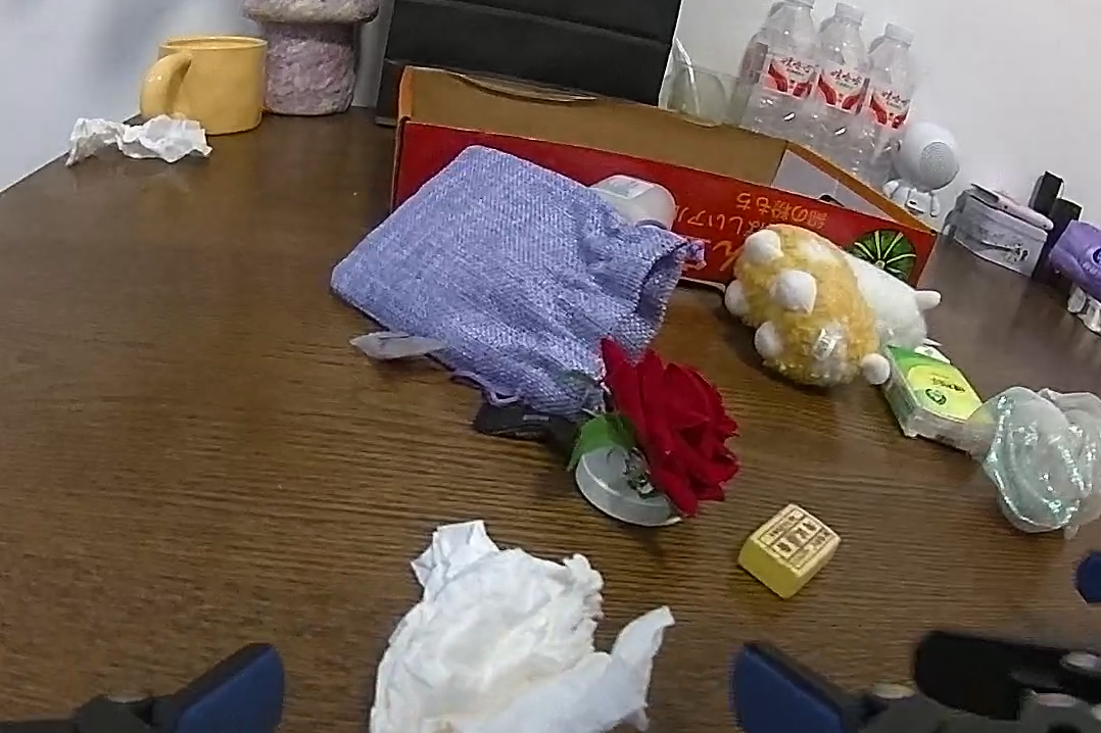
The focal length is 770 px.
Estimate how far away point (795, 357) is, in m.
0.327
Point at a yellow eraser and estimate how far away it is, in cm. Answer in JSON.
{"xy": [790, 546], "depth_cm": 22.3}
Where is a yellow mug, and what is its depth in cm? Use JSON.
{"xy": [210, 81], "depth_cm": 52.3}
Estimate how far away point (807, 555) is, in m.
0.221
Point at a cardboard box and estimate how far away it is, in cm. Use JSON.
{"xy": [732, 182], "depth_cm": 37.3}
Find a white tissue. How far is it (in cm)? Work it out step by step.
Location: (500, 703)
Edge pixels: (388, 644), (620, 723)
Size in the image = √((620 - 388)² + (723 - 644)²) = 245 px
Actual size ≈ 4.9 cm
Depth = focal length × actual size / size in the image = 770 × 4.9 / 245 = 15.4 cm
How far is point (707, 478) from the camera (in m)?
0.213
